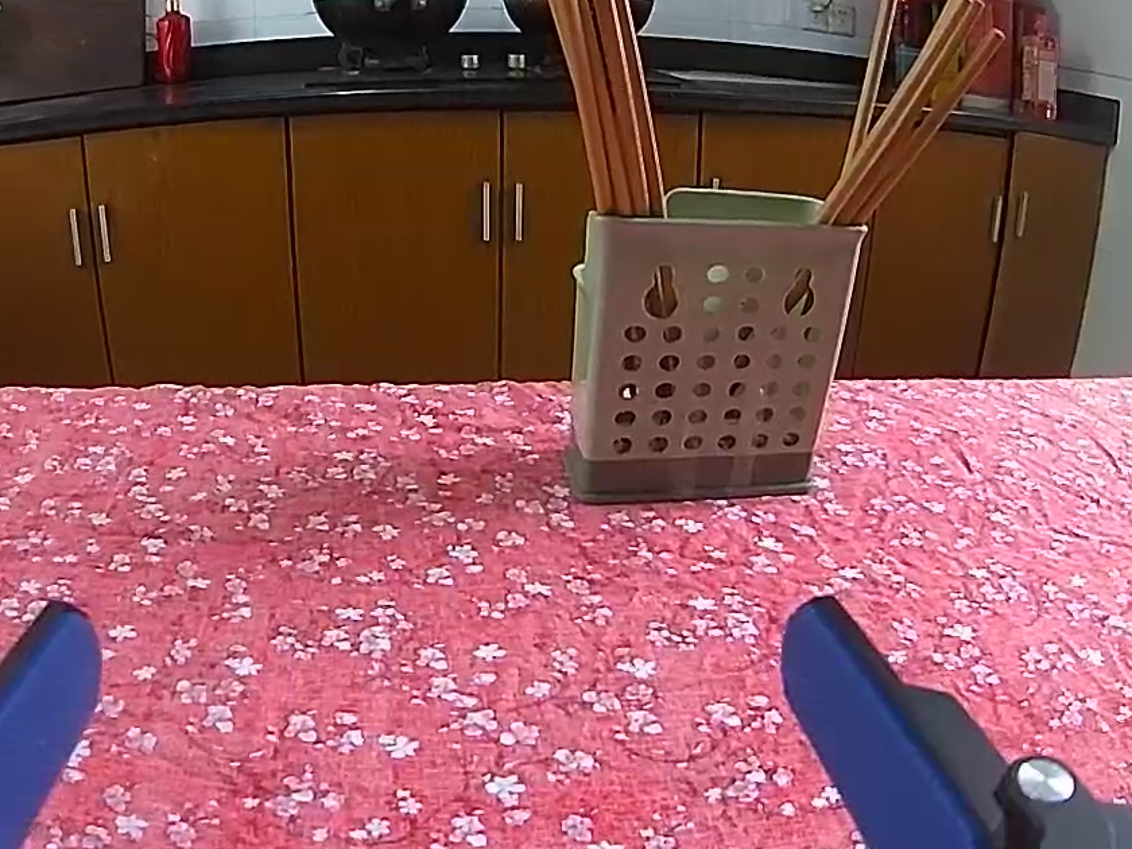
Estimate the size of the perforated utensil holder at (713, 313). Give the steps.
Physical size ≈ 15.6 cm
Edge pixels: (707, 496), (722, 190)
Apparent size = √((722 − 707)² + (496 − 190)²) = 306 px
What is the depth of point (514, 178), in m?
1.470
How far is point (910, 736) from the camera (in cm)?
7.5
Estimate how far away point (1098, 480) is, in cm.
39.9
